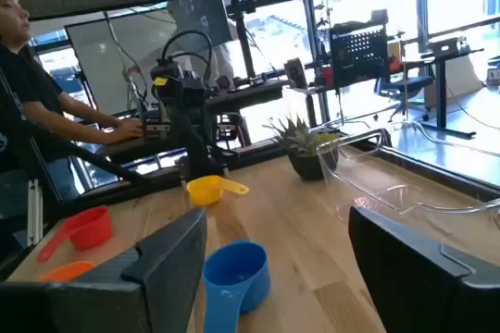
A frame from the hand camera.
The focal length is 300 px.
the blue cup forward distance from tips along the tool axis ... 20.1 cm
